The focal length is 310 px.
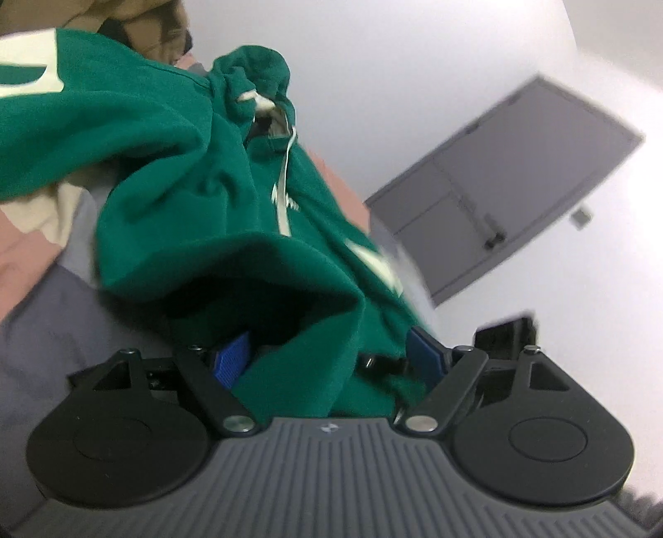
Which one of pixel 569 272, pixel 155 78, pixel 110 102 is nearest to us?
pixel 110 102

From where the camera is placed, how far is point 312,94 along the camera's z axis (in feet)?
4.882

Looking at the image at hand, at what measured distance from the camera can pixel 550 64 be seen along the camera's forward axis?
4.740ft

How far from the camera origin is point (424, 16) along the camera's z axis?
48.64 inches

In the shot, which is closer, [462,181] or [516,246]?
[516,246]

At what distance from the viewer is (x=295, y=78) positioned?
1407 mm

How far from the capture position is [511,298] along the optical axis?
1149mm

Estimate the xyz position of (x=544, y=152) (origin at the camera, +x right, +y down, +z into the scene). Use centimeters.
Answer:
(115.1, -59.4, 131.1)

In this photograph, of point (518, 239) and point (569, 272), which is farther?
point (518, 239)

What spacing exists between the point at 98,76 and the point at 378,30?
156.9cm

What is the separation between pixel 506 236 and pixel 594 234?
0.446m

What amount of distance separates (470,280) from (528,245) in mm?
323

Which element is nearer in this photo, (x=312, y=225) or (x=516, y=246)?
(x=312, y=225)

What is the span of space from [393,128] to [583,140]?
45.12 inches

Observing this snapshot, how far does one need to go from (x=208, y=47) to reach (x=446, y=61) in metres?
1.313

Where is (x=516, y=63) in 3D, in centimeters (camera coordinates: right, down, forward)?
(120.9, -130.4, 145.2)

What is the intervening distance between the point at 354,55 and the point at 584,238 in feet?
4.740

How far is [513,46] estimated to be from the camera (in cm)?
136.4

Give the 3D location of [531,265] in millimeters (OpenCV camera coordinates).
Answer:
(867, 18, 1148)

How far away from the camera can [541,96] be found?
4.770 feet

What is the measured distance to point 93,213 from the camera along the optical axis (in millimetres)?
175

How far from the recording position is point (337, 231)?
519 mm

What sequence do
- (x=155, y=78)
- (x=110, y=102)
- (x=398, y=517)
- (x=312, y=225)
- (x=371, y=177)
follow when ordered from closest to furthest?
1. (x=398, y=517)
2. (x=110, y=102)
3. (x=155, y=78)
4. (x=312, y=225)
5. (x=371, y=177)
